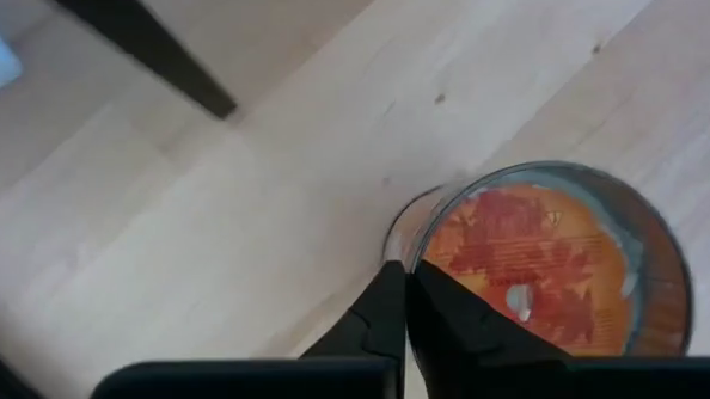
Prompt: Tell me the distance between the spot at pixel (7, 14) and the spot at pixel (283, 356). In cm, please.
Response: 19.7 cm

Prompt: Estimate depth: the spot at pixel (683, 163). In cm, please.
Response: 20.0 cm

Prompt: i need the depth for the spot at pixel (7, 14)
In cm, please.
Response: 17.6 cm

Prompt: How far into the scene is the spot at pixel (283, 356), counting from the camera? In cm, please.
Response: 18.4 cm

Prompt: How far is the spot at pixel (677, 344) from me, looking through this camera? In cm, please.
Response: 11.3 cm

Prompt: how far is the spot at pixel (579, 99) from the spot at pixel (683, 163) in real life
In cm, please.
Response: 6.8 cm

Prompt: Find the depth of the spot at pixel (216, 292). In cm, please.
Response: 18.2 cm

